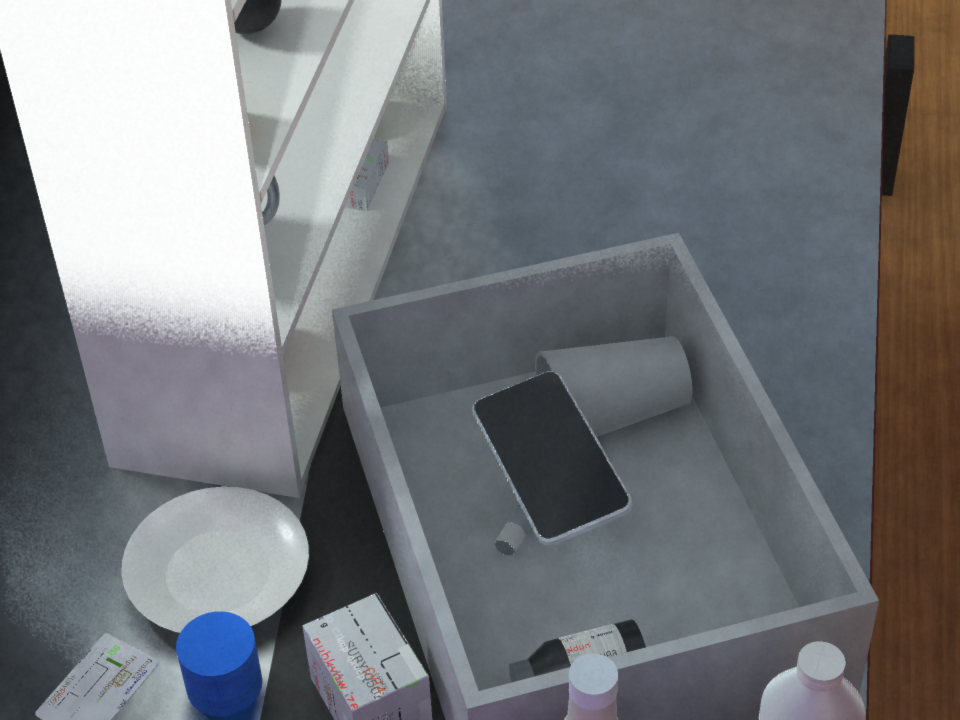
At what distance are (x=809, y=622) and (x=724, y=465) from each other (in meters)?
0.267

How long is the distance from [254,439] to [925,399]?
1.372m

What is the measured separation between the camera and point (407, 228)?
178.2 centimetres

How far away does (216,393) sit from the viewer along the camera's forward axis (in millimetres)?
1484

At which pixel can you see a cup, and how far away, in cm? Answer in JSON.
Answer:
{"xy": [622, 380], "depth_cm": 153.8}

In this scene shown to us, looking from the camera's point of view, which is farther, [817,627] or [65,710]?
[65,710]

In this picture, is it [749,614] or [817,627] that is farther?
[749,614]

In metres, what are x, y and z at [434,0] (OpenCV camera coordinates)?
(-0.043, -0.343, 1.802)

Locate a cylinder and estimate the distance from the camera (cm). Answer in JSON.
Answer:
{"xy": [219, 663], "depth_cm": 138.2}

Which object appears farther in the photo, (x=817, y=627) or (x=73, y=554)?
(x=73, y=554)

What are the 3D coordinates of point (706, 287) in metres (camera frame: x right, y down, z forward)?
(0.185, -0.059, 1.543)

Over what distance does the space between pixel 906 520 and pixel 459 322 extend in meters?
1.103

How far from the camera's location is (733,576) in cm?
148.5

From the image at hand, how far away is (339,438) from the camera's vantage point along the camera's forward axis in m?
1.600

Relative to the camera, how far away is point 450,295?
1.549 meters

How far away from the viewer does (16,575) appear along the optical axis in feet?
4.954

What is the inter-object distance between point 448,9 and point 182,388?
2.273ft

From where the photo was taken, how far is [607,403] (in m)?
1.535

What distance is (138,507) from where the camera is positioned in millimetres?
1555
